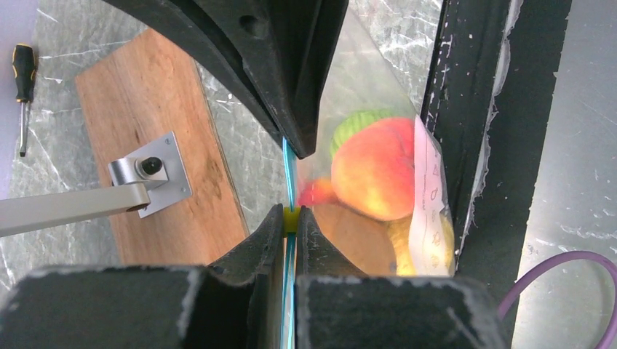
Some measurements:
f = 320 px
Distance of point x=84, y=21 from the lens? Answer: 0.536 m
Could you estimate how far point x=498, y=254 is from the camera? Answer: 0.326 m
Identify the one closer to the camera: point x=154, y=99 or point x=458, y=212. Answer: point x=458, y=212
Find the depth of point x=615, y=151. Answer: 0.298 m
